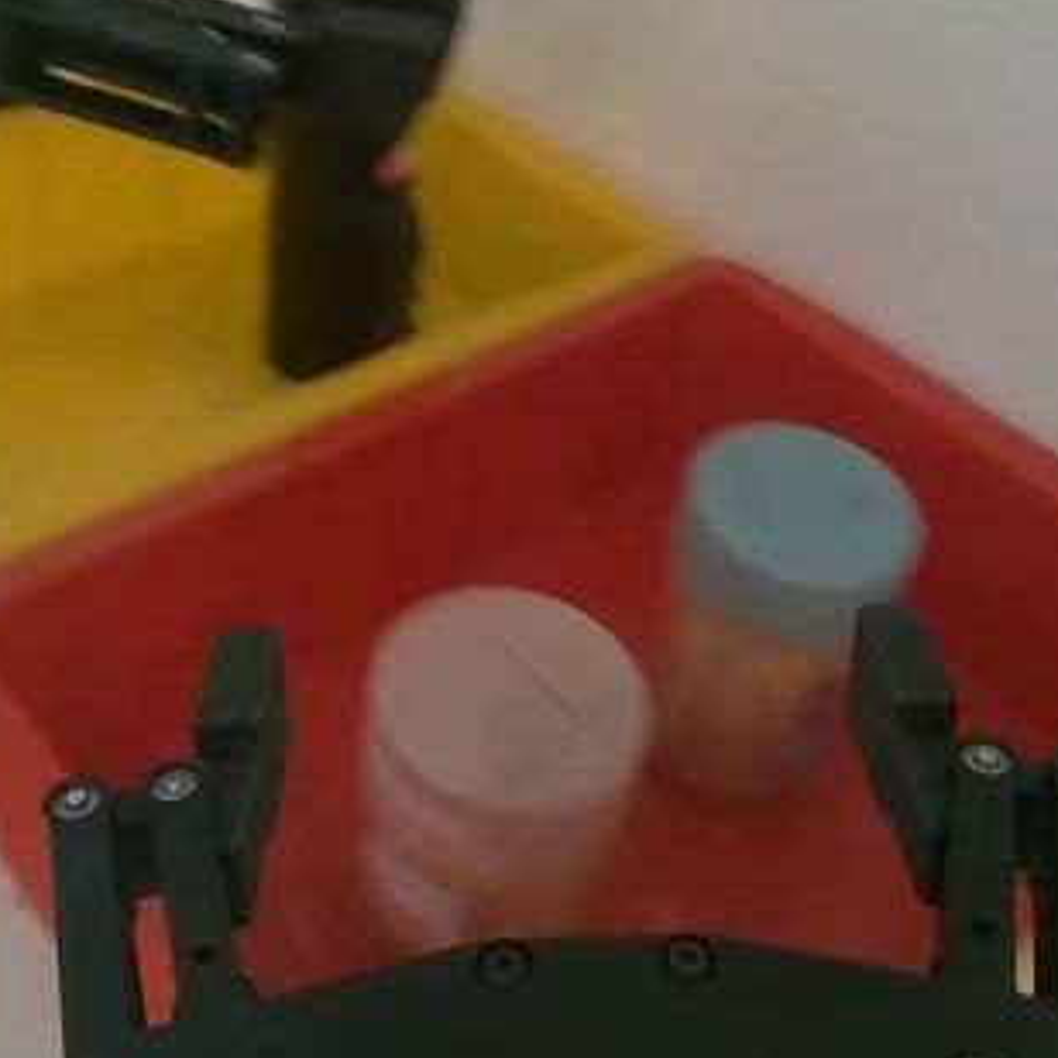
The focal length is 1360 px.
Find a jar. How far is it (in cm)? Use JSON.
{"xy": [798, 530], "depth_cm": 28.6}
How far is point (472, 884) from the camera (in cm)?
23.7
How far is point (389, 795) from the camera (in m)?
0.24
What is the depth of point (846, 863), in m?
0.32
